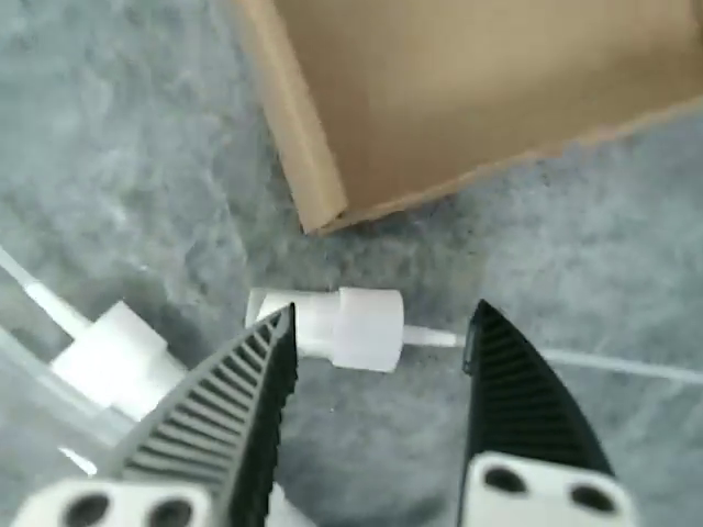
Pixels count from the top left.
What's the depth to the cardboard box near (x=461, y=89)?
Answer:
Roughly 6 inches
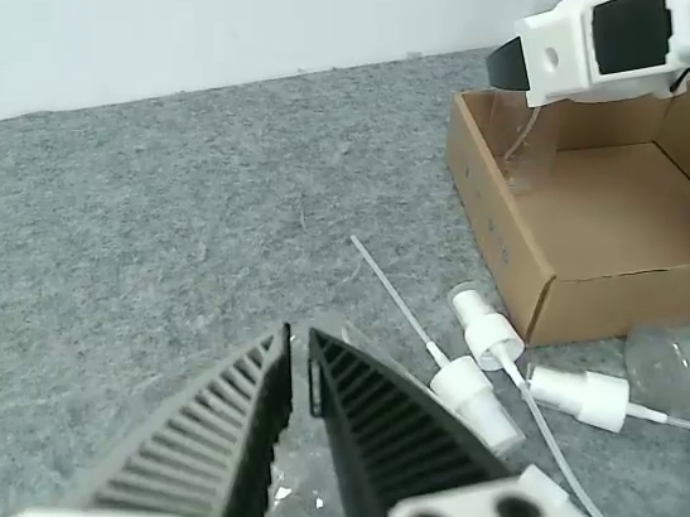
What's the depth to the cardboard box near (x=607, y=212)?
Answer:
Roughly 15 inches
